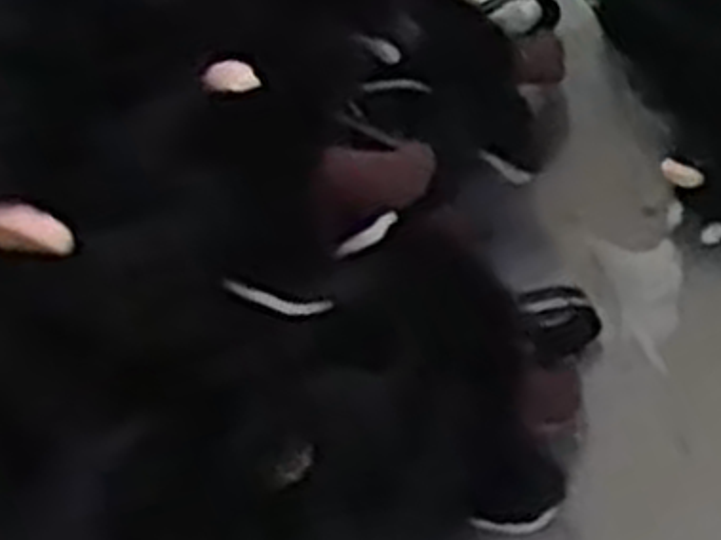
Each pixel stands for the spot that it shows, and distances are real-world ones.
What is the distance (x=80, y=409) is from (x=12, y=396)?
0.046 feet

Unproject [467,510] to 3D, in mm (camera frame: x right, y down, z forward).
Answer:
(26, 58, 373)

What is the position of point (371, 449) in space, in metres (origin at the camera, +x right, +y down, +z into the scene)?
(0.003, 0.042, 0.366)

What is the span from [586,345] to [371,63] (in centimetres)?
9.9

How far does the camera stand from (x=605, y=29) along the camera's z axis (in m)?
0.471

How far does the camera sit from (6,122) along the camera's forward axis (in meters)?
0.323

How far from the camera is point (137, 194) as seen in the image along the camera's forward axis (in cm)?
33.5

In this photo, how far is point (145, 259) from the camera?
340 mm

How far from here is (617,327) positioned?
40.9 centimetres

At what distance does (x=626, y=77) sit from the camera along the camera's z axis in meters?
0.456

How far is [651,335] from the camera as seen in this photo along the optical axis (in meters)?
0.409

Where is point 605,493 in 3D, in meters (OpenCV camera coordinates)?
(0.063, 0.058, 0.391)

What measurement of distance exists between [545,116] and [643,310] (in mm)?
70

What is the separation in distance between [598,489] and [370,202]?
0.326ft

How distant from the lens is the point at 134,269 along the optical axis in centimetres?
34.0

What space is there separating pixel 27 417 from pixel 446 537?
0.103 meters

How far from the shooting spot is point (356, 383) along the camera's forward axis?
35.8 centimetres

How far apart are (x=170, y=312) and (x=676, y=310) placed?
0.145m
